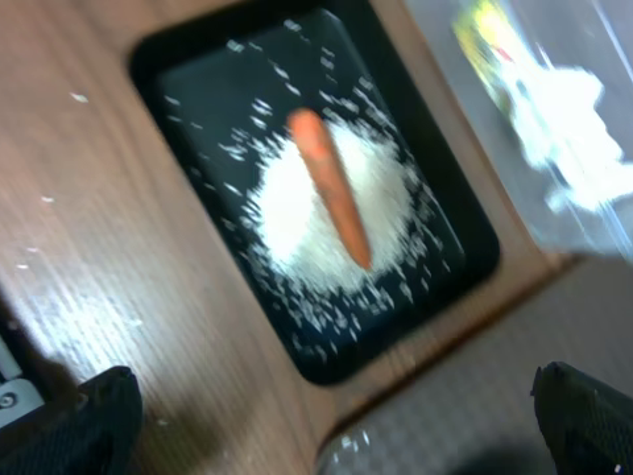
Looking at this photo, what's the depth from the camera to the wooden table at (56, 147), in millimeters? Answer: It's about 304 mm away.
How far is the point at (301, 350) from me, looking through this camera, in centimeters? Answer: It's about 32.9 cm away.
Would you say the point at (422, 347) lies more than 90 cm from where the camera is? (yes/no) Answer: no
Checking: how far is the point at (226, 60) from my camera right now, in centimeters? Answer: The point at (226, 60) sits about 33.3 cm away.
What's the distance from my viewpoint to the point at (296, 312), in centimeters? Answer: That's 33.0 cm.
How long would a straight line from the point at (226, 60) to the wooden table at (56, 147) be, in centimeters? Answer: Around 13.7 cm, point to point.
